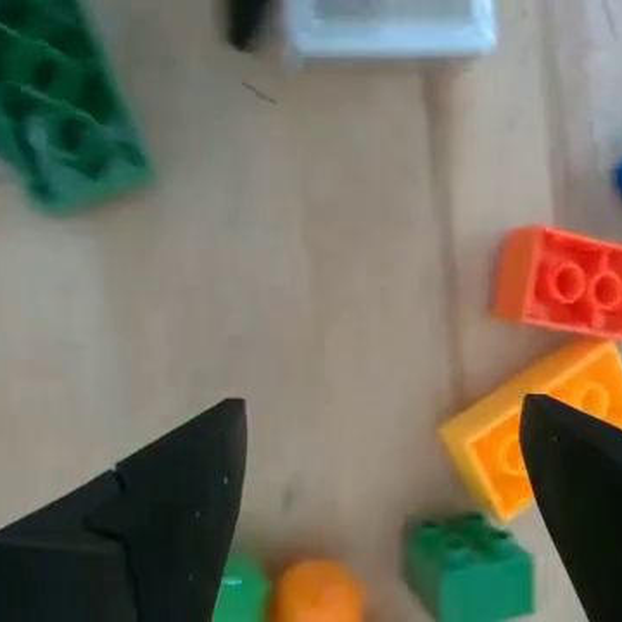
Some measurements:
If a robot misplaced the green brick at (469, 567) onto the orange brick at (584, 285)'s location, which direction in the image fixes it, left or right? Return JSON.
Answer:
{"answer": "left"}
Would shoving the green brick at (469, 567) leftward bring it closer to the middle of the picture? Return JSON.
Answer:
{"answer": "yes"}
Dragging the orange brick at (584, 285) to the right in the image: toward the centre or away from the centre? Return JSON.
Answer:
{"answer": "away from the centre"}
